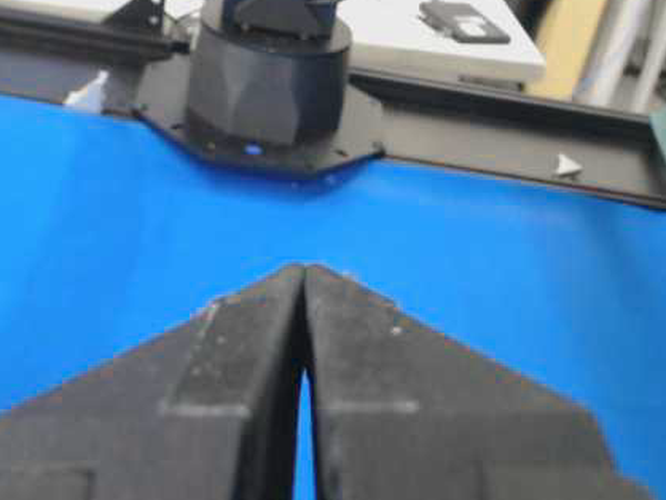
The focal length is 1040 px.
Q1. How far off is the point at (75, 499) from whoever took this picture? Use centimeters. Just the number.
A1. 7.8

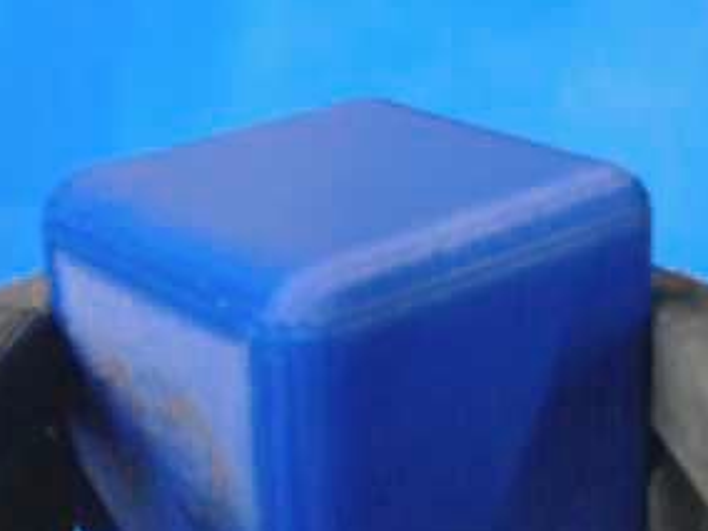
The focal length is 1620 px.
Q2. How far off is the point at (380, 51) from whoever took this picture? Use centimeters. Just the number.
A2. 61.9

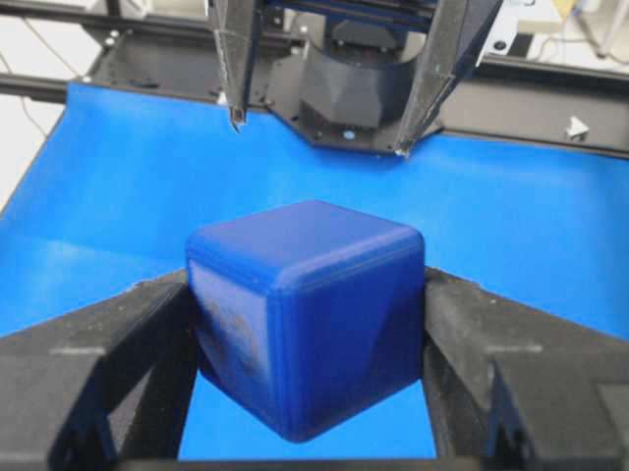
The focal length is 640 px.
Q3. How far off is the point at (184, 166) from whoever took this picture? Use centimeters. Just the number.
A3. 64.4

